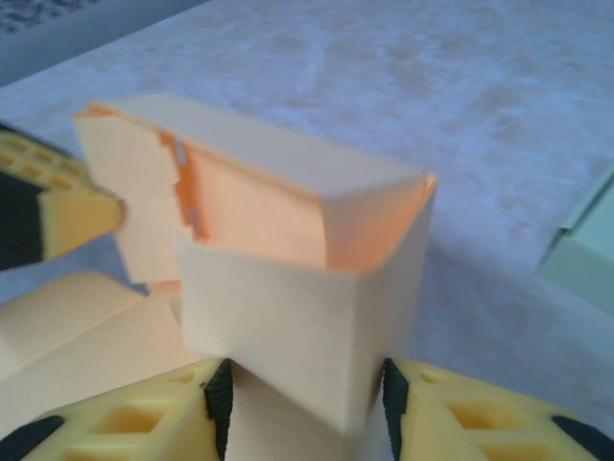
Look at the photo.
Identify whether the pale green box seen at (x=578, y=261) is left or right of the gripper in the image. Reply in plain English.
Answer:
Aligning the TCP with the pale green box seen at (x=578, y=261) requires a shift to the right.
What's the depth of the pale green box seen at (x=578, y=261) in this frame? Round it. Reply in plain English.
Answer:
Along the camera's viewing axis, the pale green box seen at (x=578, y=261) is 9 inches out.
